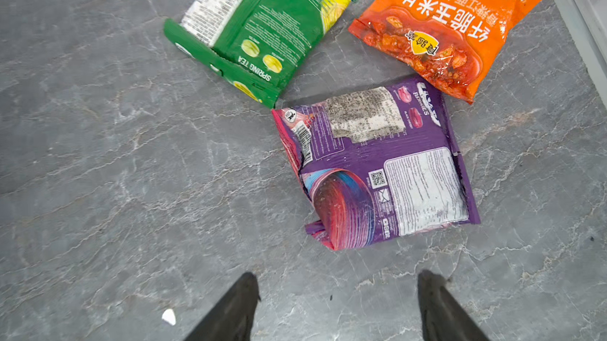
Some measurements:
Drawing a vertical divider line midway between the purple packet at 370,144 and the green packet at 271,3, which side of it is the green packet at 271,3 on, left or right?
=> left
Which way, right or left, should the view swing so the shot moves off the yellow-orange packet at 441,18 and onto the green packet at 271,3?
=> left
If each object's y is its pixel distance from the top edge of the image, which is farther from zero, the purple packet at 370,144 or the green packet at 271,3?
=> the purple packet
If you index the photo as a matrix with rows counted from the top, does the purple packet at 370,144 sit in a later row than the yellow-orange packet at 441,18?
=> yes
